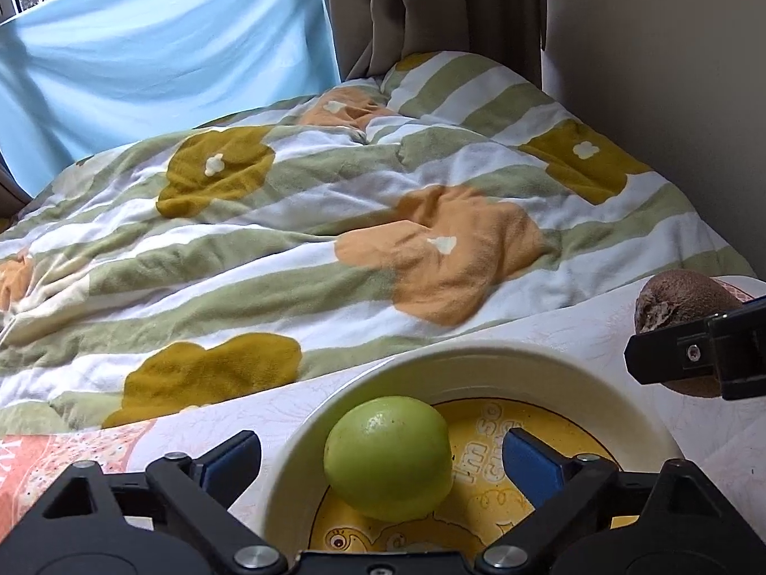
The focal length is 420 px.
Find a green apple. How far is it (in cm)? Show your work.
Pixel: (389, 464)
Opposite edges: (324, 469), (450, 450)
Apparent size = √((450 − 324)² + (469 − 450)²) = 127 px
True size ≈ 5.1 cm
Depth = focal length × true size ÷ apparent size = 420 × 5.1 ÷ 127 = 16.9 cm
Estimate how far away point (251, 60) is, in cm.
102.5
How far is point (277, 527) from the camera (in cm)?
16.6
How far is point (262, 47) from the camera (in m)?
1.004
